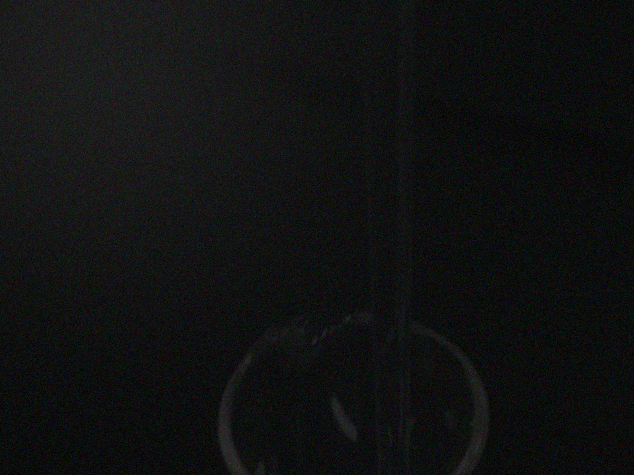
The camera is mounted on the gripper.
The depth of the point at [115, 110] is 55.6 centimeters.
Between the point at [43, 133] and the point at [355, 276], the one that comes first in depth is the point at [355, 276].
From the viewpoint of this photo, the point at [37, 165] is 53.1 centimeters away.
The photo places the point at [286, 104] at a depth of 55.0 centimeters.
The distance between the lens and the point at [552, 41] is 56.9 centimeters.
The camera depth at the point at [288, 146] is 52.8 centimeters.
